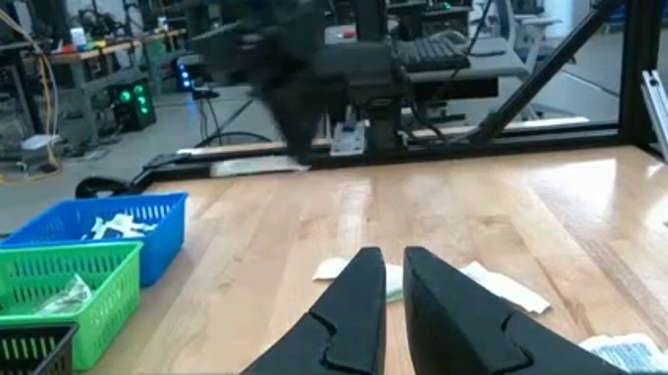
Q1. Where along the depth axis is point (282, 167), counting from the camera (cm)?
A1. It's 78.1 cm away.

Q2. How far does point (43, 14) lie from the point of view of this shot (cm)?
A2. Its depth is about 398.3 cm.

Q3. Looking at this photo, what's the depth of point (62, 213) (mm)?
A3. About 562 mm.

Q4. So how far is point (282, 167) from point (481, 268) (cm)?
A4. The distance is about 40.1 cm.

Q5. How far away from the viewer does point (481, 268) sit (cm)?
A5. It's 45.4 cm away.

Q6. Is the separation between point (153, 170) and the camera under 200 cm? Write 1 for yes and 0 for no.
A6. 1

